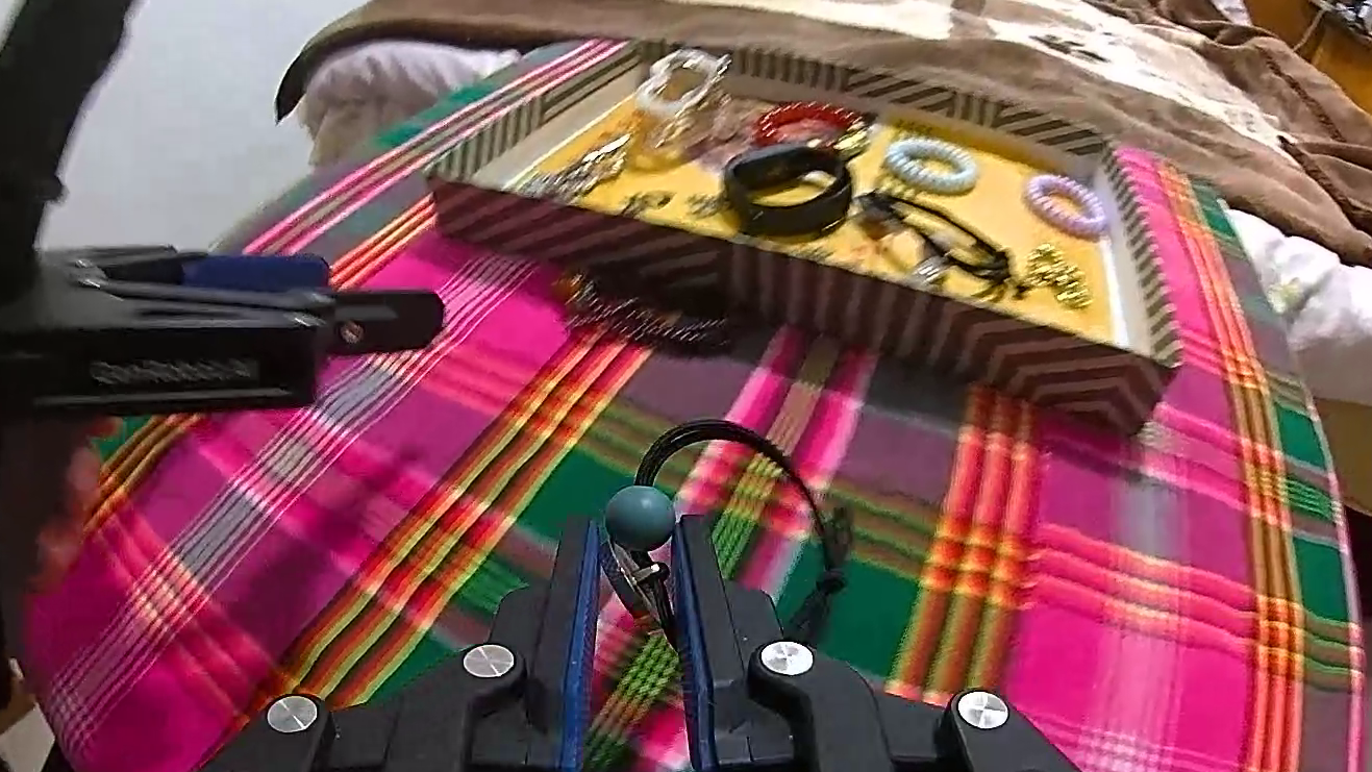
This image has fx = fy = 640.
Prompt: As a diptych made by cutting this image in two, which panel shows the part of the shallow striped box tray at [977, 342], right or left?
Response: right

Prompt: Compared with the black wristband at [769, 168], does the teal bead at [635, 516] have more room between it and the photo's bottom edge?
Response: no

